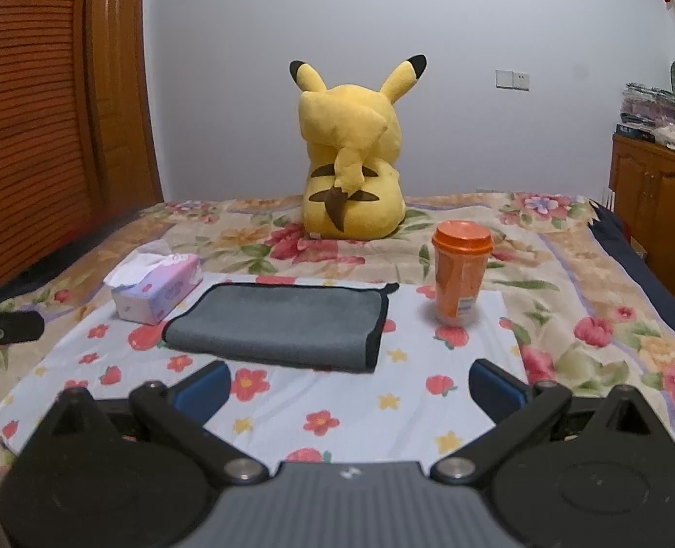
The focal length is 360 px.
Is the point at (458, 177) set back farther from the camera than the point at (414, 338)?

Yes.

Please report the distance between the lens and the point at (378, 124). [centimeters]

It's about 69.2 cm away.

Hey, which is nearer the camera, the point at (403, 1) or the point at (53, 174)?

Going with the point at (53, 174).

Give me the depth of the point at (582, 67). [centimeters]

It's about 122.6 cm away.

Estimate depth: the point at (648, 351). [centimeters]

Close to 38.2 cm.

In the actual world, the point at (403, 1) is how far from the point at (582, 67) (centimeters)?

Around 91.5 cm.

